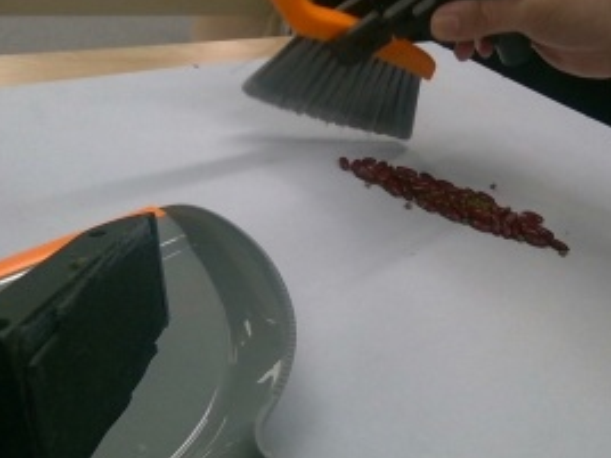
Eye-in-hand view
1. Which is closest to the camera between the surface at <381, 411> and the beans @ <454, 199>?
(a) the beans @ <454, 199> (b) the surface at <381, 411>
(b) the surface at <381, 411>
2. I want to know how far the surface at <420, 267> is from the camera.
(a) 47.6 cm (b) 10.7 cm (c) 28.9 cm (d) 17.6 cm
(c) 28.9 cm
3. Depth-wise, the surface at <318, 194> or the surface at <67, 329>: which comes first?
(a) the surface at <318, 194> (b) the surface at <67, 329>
(b) the surface at <67, 329>
